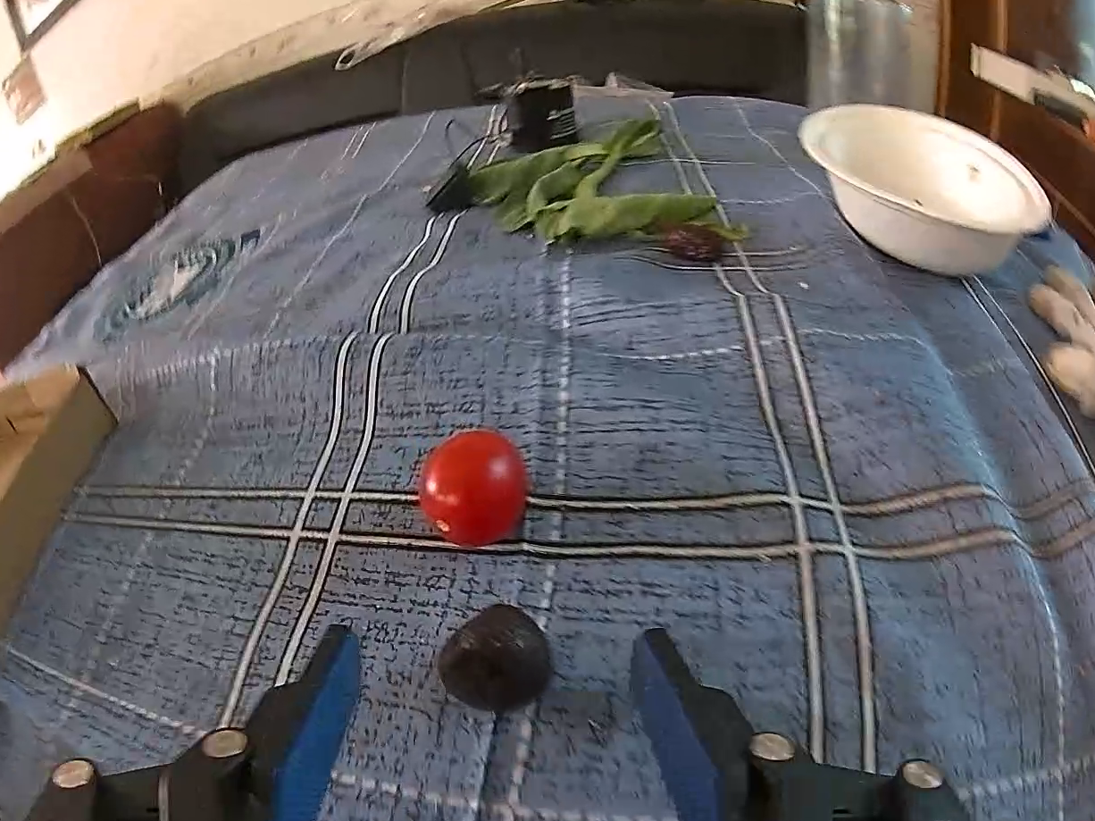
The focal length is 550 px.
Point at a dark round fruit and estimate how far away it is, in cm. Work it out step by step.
Position in the image: (494, 665)
Opposite edges: (466, 623), (526, 703)
Apparent span = √((526 - 466)² + (703 - 623)²) = 100 px
Physical span ≈ 2.2 cm
Depth = focal length × physical span / apparent span = 550 × 2.2 / 100 = 12.1 cm
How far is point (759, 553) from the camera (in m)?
0.136
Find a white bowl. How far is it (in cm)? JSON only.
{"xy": [906, 169], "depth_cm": 21.8}
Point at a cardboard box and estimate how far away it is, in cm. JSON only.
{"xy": [33, 467], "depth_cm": 18.8}
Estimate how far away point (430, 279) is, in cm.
23.7
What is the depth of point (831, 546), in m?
0.131
